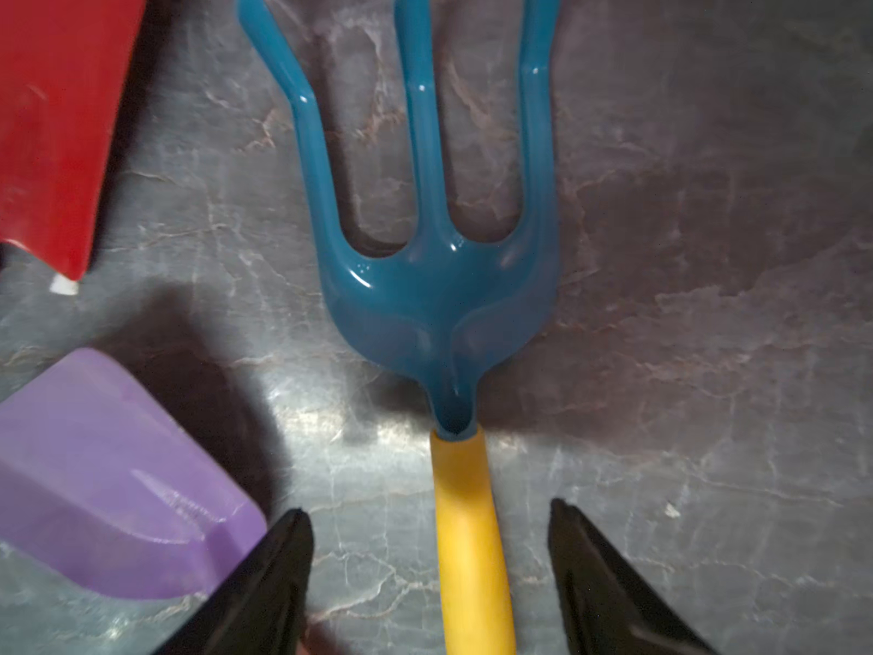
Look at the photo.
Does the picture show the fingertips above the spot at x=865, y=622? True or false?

true

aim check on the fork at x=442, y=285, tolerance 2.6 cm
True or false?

false

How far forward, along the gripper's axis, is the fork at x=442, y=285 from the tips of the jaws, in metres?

around 0.039 m

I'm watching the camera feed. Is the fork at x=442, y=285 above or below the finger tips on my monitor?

above

